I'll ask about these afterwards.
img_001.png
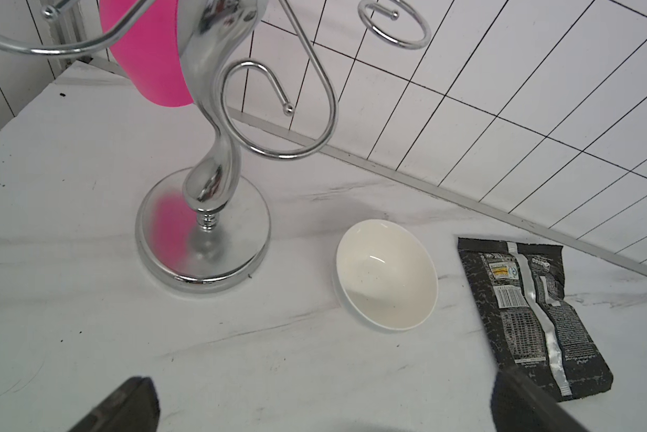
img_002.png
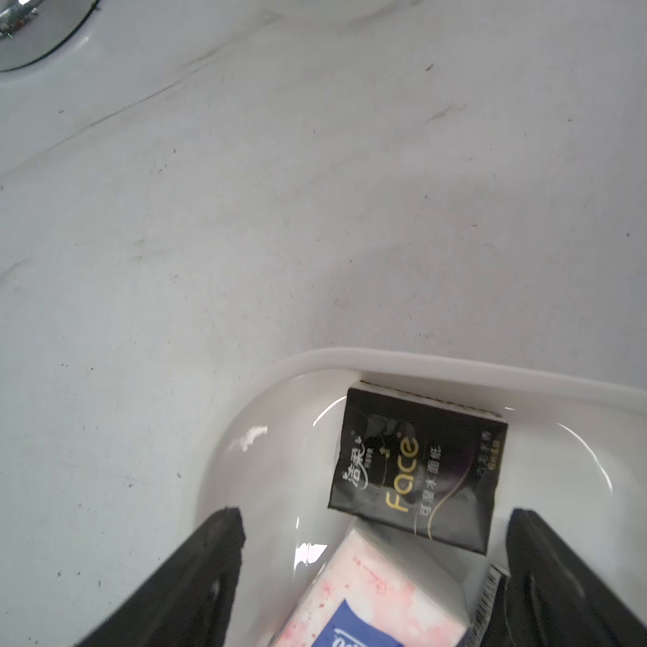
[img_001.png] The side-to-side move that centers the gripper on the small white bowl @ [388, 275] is 9 cm to the right.
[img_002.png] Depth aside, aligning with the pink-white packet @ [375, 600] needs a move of 0 cm to the left and 5 cm down.
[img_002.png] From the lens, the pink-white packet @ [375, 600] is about 13 cm away.
